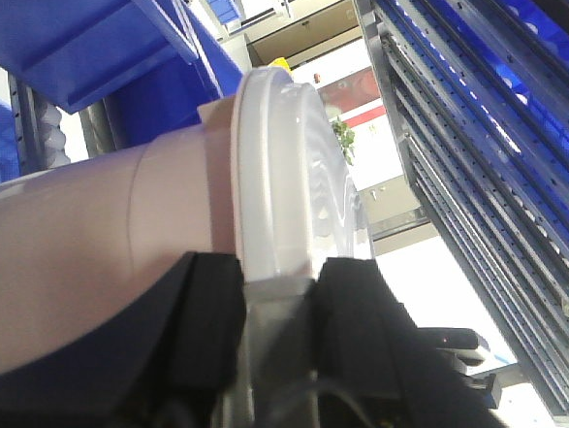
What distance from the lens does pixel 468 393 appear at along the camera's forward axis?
7.5cm

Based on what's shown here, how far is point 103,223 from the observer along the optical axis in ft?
0.504

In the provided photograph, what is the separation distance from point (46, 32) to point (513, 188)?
725 millimetres

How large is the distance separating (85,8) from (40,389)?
49.3 centimetres

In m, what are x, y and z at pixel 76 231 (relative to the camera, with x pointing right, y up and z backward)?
(-0.067, -0.006, -0.153)

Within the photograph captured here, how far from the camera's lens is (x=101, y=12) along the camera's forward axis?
477mm

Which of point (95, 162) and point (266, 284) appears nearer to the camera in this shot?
point (266, 284)

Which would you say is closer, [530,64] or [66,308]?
[66,308]

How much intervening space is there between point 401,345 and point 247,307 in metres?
0.039

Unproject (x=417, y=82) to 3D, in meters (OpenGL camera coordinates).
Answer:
(0.270, 0.269, -0.976)

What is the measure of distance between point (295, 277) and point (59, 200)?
9.5 cm

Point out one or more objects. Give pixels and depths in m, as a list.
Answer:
- glossy white lid (281, 182): 0.120 m

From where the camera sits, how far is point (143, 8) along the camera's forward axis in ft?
1.524

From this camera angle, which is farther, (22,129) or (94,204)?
(22,129)

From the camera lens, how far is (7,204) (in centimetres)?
17.7

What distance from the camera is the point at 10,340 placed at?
15.2cm

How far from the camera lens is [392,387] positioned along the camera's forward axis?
0.075 m

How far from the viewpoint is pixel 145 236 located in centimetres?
14.9
